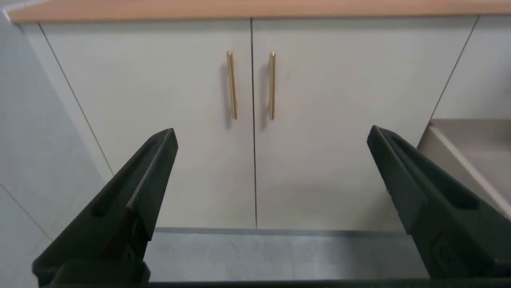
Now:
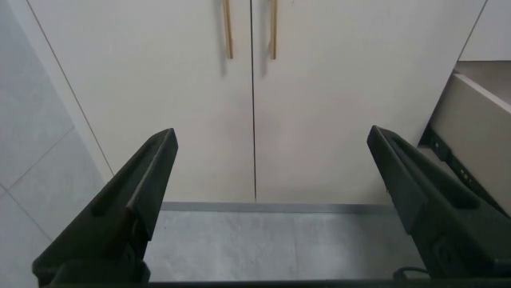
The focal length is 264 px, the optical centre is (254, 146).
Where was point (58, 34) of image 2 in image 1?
[85, 96]
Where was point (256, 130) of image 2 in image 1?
[257, 170]
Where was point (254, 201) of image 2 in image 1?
[254, 227]
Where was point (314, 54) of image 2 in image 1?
[307, 112]
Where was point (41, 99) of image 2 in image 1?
[68, 149]
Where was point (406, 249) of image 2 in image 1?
[393, 270]
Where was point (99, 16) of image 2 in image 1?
[121, 83]
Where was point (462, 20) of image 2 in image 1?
[433, 88]
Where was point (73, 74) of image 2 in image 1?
[96, 126]
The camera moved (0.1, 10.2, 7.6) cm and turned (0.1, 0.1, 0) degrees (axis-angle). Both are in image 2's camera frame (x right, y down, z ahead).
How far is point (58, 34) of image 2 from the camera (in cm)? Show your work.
Match in image 1: (85, 96)
Lens distortion: small
With the camera's turn undone = (85, 96) rotated by (-0.1, -0.1, 0) degrees = (84, 96)
Disparity in y = 96 − 34 = 62 px
Pixels from centre = 96 − 146 = -50 px
Depth = (focal length × move down − pixels from centre × move ahead) / disparity = (264 × 10.2 − (-50) × 7.6) / 62 = (2692.8 − (-380)) / 62 = 3072.8 / 62 = 49.6 cm
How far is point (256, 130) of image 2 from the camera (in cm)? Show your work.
Match in image 1: (257, 170)
Lens distortion: small
With the camera's turn undone = (257, 170) rotated by (-0.1, -0.1, 0) degrees = (257, 170)
Disparity in y = 170 − 130 = 40 px
Pixels from centre = 170 − 146 = 24 px
Depth = (focal length × move down − pixels from centre × move ahead) / disparity = (264 × 10.2 − 24 × 7.6) / 40 = (2692.8 − 182.4) / 40 = 2510.4 / 40 = 62.8 cm
